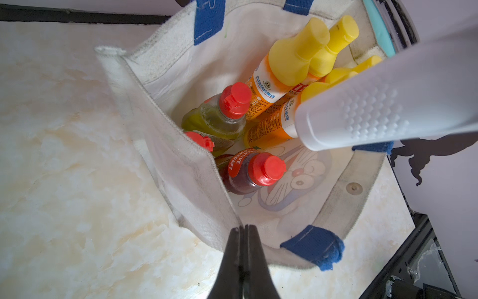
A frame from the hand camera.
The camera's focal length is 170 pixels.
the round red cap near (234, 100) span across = 0.030 meters
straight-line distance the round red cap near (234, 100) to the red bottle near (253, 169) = 0.064 meters
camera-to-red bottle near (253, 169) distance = 0.159 meters
